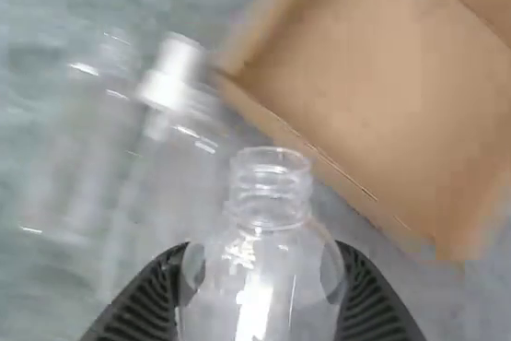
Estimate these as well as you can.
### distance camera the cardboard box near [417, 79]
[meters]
That's 0.302 meters.

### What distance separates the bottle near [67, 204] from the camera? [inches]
That's 9.4 inches.

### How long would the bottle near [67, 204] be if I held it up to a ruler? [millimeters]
I'd guess 123 millimeters.

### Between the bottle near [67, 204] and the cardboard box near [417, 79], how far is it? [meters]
0.246 meters or so.

